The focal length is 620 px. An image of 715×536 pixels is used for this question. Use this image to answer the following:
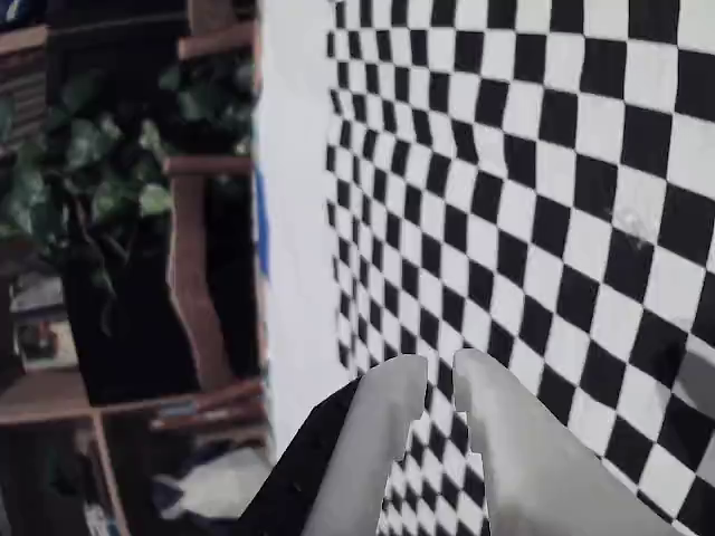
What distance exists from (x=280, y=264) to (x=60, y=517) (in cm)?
207.0

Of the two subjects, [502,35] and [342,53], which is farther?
[342,53]

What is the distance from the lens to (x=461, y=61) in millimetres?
245

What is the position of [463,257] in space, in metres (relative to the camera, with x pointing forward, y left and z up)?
(0.267, -0.027, 0.003)

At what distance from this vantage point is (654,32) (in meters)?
0.150

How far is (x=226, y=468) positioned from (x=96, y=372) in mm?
1062

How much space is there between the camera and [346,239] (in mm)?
399

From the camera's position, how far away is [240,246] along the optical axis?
87.6 centimetres

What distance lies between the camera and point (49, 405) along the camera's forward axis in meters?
1.384

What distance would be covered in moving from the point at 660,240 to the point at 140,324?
99.1 cm

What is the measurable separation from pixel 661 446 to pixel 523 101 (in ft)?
0.425

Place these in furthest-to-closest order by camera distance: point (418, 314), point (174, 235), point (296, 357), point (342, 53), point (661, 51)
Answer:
1. point (174, 235)
2. point (296, 357)
3. point (342, 53)
4. point (418, 314)
5. point (661, 51)

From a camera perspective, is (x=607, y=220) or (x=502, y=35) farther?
(x=502, y=35)

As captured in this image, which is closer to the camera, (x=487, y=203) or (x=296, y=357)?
(x=487, y=203)

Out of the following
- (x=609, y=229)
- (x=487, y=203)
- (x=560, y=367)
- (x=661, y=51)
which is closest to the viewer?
(x=661, y=51)

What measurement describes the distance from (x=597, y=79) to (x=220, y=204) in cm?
80.0

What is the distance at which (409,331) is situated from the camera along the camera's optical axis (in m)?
0.328

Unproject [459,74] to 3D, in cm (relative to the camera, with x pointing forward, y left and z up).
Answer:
(24.7, -2.4, 8.0)

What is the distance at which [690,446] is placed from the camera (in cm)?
15.7

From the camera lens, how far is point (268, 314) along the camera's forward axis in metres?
0.639

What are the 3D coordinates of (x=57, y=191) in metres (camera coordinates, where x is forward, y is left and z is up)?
(0.868, 0.578, 0.123)

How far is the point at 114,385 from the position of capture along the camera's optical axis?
1.012 m

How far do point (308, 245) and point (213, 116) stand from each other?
1.903 feet
